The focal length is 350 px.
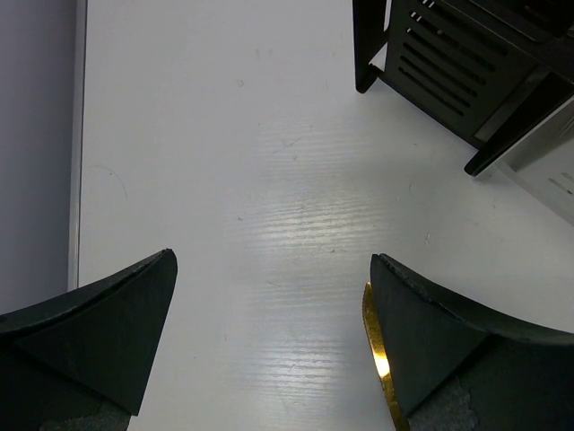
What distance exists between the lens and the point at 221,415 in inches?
10.57

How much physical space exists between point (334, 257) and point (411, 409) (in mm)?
163

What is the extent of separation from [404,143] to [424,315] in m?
0.20

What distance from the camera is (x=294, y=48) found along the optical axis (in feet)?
0.95

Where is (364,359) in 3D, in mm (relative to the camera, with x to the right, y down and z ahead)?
(57, 102, 250)

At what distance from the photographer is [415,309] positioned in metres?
0.10

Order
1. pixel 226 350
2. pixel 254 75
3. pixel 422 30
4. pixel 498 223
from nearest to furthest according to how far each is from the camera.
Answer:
pixel 422 30
pixel 498 223
pixel 226 350
pixel 254 75

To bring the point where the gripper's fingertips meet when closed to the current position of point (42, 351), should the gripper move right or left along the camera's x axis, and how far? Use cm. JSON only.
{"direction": "left", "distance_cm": 4.3}

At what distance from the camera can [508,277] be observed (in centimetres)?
23.6

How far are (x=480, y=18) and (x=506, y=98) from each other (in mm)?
53

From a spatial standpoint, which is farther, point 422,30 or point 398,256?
point 398,256

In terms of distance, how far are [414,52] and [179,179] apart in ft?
0.67

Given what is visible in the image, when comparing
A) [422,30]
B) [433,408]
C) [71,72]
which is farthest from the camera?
[71,72]

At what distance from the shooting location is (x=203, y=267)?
28.6cm

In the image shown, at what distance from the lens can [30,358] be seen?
67 mm

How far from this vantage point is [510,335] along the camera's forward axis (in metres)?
0.07

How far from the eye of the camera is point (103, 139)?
32.3 cm

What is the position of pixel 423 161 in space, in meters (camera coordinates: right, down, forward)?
(0.102, -0.042, 0.257)

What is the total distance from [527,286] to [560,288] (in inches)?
0.76

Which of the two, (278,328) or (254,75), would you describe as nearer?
(278,328)

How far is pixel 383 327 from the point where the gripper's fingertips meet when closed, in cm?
5.2

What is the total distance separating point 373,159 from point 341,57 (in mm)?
89

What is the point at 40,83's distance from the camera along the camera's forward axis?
0.33 m

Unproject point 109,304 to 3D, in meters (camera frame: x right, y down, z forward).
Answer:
(-0.048, 0.024, 0.096)

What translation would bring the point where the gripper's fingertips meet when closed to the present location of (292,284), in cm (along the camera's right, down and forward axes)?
(1.1, 3.3, 11.9)

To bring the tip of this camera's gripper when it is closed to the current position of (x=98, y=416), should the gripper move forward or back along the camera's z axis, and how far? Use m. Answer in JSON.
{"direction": "back", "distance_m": 0.058}

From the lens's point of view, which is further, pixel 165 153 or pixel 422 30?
pixel 165 153
